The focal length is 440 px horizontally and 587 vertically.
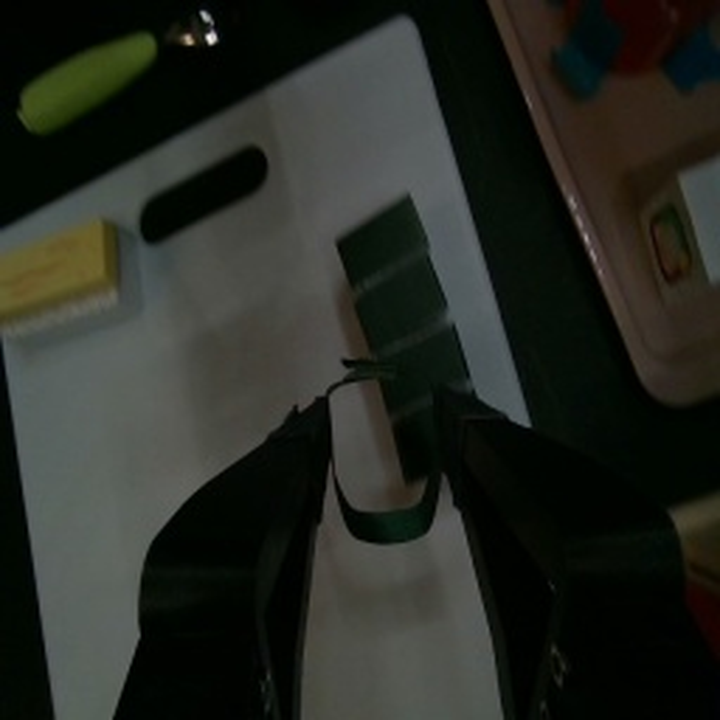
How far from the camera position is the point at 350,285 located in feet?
0.631

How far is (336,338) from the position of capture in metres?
0.229

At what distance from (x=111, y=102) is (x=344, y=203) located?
0.156 metres

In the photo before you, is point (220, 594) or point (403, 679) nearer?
point (220, 594)

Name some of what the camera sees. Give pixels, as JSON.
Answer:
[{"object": "dark green band", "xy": [389, 527]}]

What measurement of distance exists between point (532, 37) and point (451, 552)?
0.654ft

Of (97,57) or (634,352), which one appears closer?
(634,352)

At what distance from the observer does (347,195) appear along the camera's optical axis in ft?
0.773

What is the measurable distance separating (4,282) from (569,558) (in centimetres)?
27.0

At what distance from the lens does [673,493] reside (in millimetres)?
198

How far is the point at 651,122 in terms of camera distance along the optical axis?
0.213 meters

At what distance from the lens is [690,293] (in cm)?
18.8

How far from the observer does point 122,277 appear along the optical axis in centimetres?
23.2

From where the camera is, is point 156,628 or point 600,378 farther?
point 600,378

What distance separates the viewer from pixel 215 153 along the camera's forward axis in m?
0.250

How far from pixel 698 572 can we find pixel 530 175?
151 millimetres

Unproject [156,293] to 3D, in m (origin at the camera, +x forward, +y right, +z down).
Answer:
(0.247, -0.115, -0.027)

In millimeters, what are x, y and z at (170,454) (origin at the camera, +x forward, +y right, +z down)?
(236, -103, 39)
